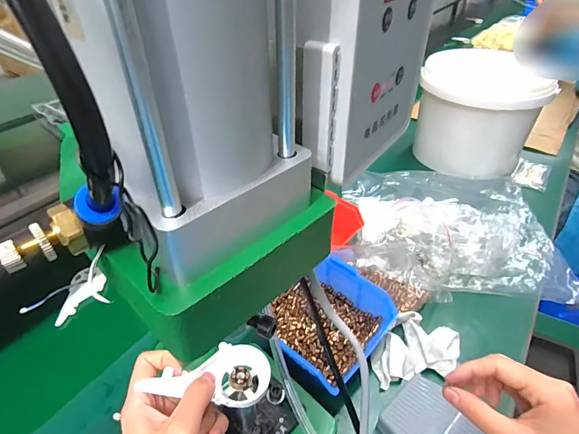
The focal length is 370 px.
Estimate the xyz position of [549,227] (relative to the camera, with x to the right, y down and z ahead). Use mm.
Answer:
(433, 17, 617)

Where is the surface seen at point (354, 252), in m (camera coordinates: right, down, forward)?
(0.082, 0.045, 0.462)

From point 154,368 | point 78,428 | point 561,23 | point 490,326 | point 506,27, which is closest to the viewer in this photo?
point 154,368

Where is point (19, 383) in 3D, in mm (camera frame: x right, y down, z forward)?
(-333, 205, 446)

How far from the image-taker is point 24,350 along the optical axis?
0.456m

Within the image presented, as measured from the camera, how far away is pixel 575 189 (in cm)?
102.0

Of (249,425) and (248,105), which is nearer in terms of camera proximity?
(248,105)

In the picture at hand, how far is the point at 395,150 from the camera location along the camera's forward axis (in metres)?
0.770

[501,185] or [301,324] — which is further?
[501,185]

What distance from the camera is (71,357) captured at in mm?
481

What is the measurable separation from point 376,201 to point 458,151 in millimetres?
194

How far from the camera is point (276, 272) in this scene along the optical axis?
163 mm

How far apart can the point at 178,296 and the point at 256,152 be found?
60mm

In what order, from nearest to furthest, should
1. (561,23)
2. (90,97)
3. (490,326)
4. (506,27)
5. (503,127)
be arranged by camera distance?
(90,97) → (490,326) → (503,127) → (561,23) → (506,27)

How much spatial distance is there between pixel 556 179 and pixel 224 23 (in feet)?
2.662

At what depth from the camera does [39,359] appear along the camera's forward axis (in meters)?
0.462

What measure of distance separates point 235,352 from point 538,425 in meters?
0.217

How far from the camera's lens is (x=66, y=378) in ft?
1.549

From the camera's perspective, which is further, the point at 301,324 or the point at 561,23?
the point at 561,23

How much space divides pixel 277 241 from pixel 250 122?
0.051m

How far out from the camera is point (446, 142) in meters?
0.701

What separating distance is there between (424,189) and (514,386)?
1.556 feet

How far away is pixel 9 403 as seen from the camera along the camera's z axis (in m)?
0.435
